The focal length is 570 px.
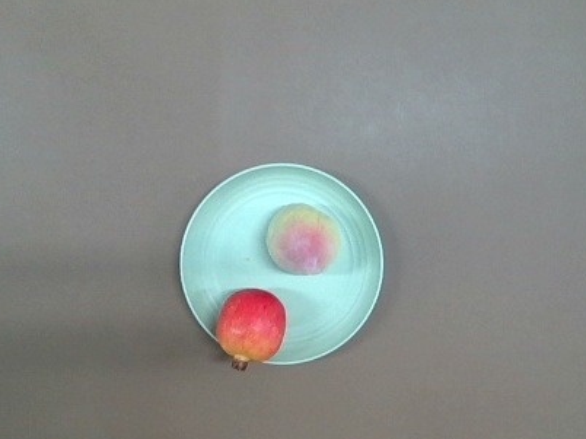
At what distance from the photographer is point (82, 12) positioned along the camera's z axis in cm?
62.9

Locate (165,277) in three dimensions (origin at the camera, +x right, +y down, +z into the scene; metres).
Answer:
(-0.147, 0.068, 0.653)

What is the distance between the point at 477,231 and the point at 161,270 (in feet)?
1.202

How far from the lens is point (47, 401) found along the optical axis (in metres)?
0.666

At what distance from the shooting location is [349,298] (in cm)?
64.0

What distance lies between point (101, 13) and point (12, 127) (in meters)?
0.160

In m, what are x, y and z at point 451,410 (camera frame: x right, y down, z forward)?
(0.190, 0.230, 0.660)

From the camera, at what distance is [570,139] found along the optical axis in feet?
2.071

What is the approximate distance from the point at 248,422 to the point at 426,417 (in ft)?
0.703

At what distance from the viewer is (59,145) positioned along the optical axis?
64.1 cm

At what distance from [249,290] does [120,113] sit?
245 millimetres

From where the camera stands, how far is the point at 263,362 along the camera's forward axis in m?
0.656

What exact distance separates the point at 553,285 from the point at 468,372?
0.466 ft

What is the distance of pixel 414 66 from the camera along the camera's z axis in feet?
2.061

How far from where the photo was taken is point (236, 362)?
0.606m

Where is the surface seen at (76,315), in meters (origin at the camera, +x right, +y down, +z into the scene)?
(-0.252, 0.113, 0.657)

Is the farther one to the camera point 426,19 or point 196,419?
point 196,419

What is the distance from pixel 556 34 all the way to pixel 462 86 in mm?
116

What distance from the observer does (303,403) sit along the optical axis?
2.177 ft
